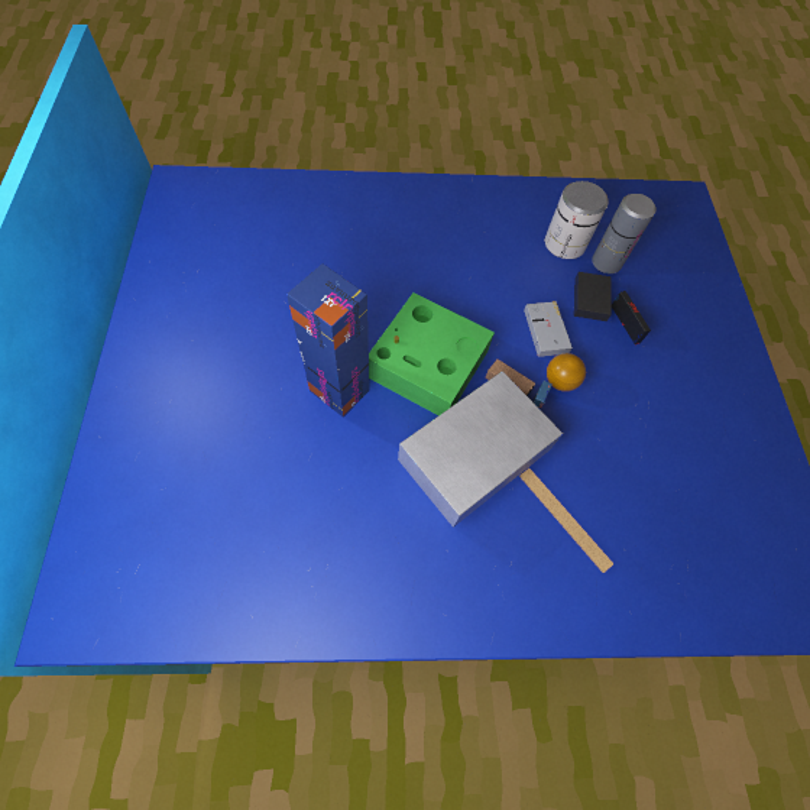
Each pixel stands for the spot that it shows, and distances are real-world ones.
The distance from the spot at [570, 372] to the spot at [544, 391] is 5.1 cm.
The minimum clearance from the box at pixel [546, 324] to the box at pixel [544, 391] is 7.1 cm.
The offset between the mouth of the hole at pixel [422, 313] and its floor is 2.5 cm.
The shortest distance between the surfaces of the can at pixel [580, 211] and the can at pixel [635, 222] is 1.6 cm.
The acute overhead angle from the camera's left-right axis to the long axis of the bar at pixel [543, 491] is 53 degrees.
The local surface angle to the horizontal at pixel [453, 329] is 0 degrees.
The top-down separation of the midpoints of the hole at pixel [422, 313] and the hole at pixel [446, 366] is 9.7 cm.
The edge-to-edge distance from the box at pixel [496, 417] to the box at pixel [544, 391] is 1.4 cm.
